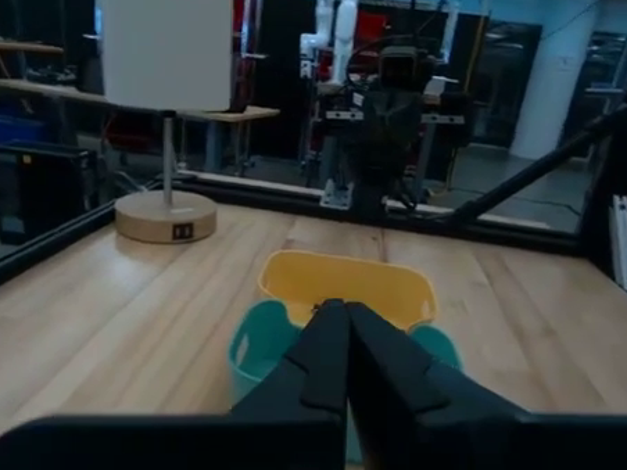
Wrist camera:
I'm wondering how far the surface at column 85, row 357 is from the surface at column 373, row 93. The distance is about 0.427 m.
Quick one: depth of the surface at column 250, row 429? Roughly 0.034 m from the viewpoint.
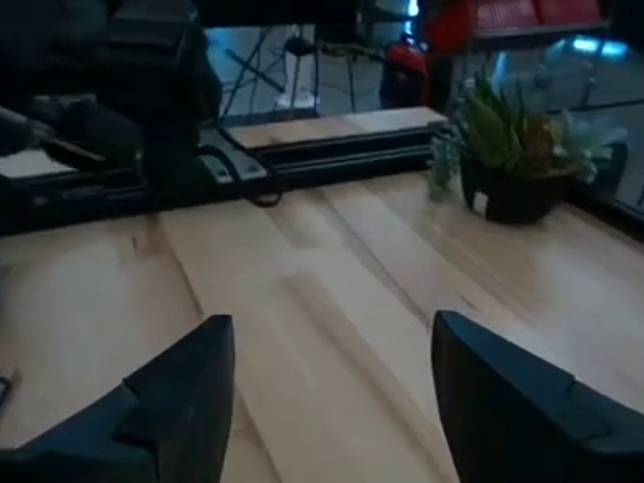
I'm wondering how far the surface at column 19, row 337 is from the surface at column 391, row 140. The distance is about 0.436 m.
Quick one: depth of the surface at column 391, row 140? Roughly 0.623 m from the viewpoint.
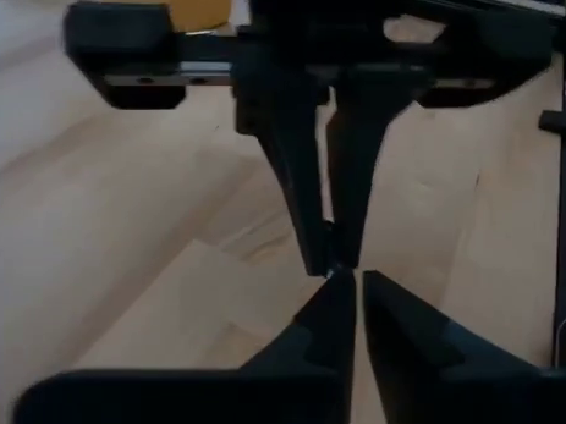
I'm wondering how far the surface at column 531, row 299 is from the surface at column 18, row 334. The distance is about 0.257 m.
Quick one: depth of the surface at column 472, row 220? Roughly 0.246 m from the viewpoint.
